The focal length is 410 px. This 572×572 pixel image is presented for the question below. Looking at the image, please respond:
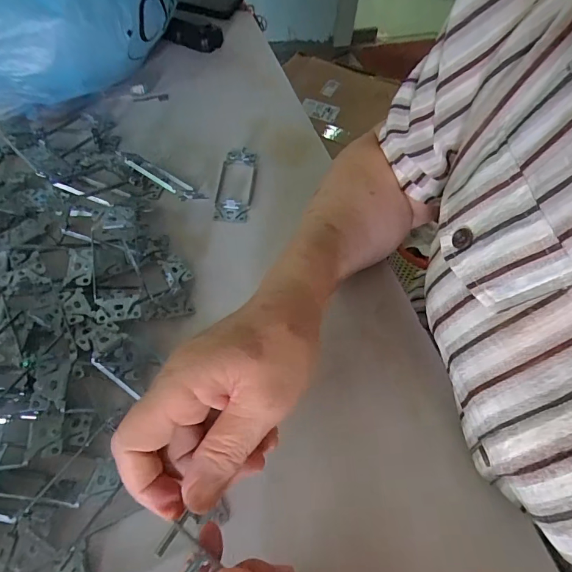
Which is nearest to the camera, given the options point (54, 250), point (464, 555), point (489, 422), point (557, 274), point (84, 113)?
point (557, 274)

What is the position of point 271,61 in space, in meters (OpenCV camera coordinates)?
(-0.020, -0.315, 0.572)

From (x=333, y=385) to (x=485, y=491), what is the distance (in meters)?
0.128

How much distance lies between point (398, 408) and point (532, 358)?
12.5 cm

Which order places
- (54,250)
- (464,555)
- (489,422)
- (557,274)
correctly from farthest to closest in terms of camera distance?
(54,250), (464,555), (489,422), (557,274)

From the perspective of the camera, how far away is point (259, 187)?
0.447m

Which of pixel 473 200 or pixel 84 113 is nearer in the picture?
pixel 473 200

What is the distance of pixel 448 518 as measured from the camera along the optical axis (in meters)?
0.278

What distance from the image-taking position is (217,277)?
37.8 centimetres

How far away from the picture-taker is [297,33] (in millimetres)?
1951

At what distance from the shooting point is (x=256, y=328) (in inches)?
8.83

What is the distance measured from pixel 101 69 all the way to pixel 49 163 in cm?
12.7

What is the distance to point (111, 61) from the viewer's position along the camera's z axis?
46.8 centimetres

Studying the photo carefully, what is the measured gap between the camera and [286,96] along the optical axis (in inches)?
20.87

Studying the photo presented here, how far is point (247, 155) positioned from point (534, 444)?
38.4 cm

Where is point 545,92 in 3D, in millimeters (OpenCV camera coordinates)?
(137, -102, 214)

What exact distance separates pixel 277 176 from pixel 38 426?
0.327 meters

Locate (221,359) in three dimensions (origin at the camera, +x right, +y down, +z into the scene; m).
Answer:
(-0.034, 0.038, 0.211)

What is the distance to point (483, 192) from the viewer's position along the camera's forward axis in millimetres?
239

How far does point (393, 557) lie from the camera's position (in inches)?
10.41

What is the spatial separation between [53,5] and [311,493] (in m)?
0.501

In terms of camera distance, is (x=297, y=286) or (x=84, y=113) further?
(x=84, y=113)

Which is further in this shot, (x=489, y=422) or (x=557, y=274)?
(x=489, y=422)
